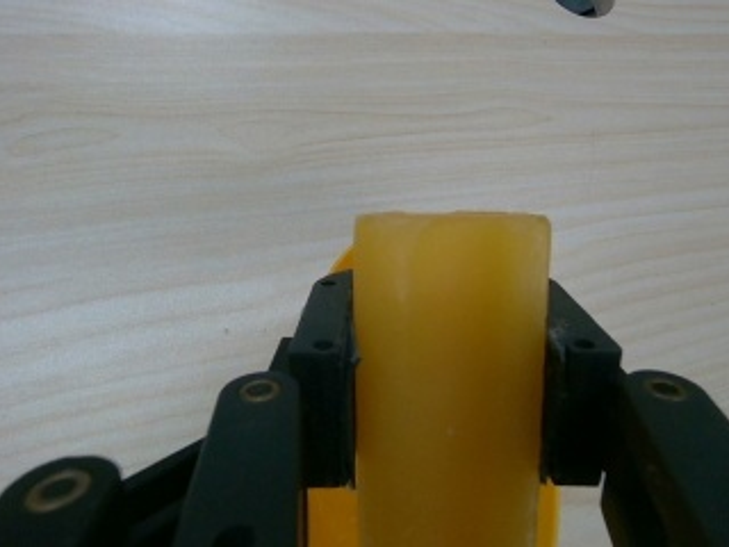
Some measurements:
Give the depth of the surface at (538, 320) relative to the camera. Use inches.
About 3.1 in
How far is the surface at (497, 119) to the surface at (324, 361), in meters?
About 0.193 m
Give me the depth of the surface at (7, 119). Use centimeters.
About 18.5 cm
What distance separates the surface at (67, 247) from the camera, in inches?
About 7.0 in
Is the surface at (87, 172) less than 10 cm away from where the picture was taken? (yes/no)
No
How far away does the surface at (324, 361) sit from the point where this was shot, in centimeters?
About 7.5 cm
